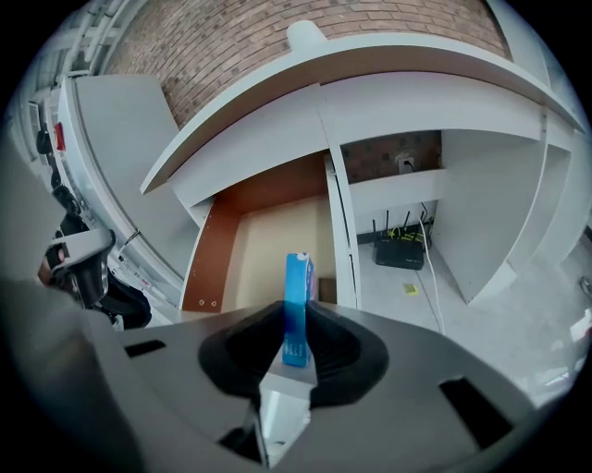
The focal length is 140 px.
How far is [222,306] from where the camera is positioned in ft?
0.914

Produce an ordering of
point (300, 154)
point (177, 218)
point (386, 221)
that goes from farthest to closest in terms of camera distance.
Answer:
point (386, 221) > point (177, 218) > point (300, 154)

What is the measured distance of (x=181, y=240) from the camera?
1.751 ft

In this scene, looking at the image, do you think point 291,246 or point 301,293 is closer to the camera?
point 301,293

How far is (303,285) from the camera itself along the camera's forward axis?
0.361ft

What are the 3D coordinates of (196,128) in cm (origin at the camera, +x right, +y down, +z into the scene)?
(-10.1, -10.9, 10.4)

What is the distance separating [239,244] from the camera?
34.1 centimetres

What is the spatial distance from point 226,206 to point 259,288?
224 mm

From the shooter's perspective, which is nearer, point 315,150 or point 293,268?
point 293,268

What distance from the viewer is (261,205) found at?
1.155ft

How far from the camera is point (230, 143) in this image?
0.156 meters

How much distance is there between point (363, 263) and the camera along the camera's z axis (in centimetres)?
72.3

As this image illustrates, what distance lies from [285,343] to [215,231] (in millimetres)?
285

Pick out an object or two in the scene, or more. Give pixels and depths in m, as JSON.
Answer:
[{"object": "small blue box", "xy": [299, 310], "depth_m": 0.105}, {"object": "drawer", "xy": [269, 241], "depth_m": 0.310}, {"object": "router", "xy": [400, 251], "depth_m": 0.641}]

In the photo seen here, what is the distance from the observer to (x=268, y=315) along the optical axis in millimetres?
88

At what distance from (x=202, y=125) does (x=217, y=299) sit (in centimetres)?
32.0

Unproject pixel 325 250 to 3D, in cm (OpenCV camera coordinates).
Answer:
(5.4, 2.9, 25.1)

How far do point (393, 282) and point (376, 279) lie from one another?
0.083 meters
